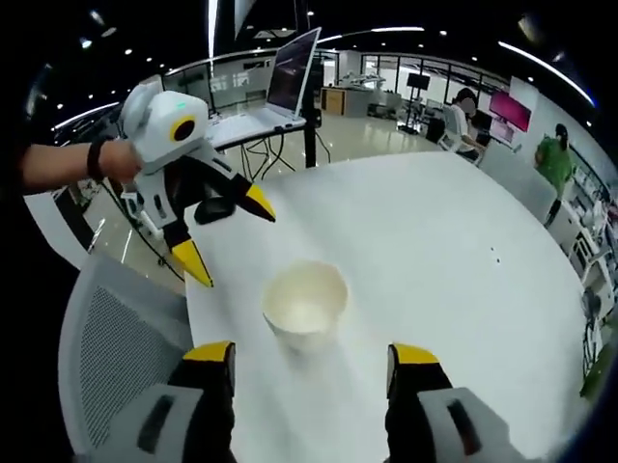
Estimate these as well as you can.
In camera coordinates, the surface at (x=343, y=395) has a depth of 18.9 cm.
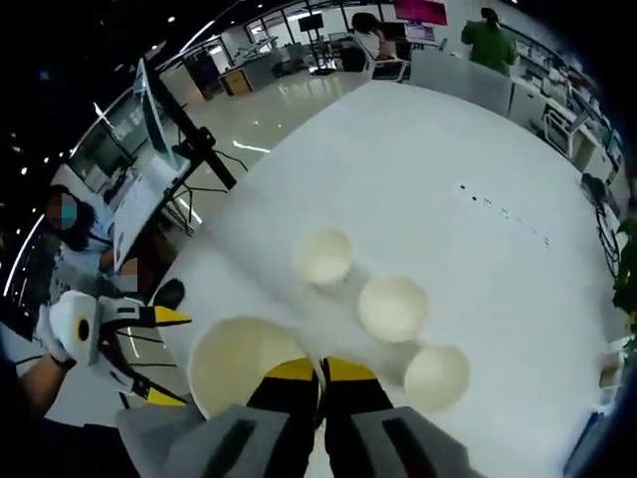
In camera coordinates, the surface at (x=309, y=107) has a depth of 205.9 cm.
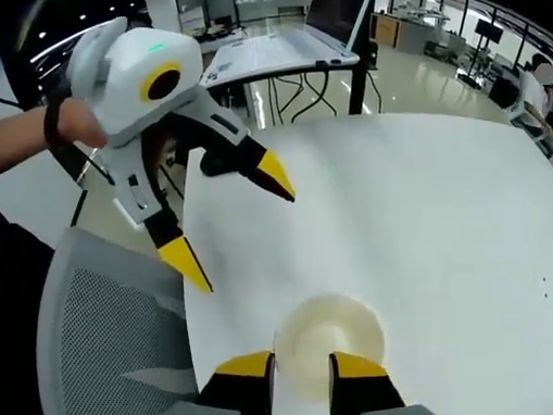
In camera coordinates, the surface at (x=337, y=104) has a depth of 178.0 cm.
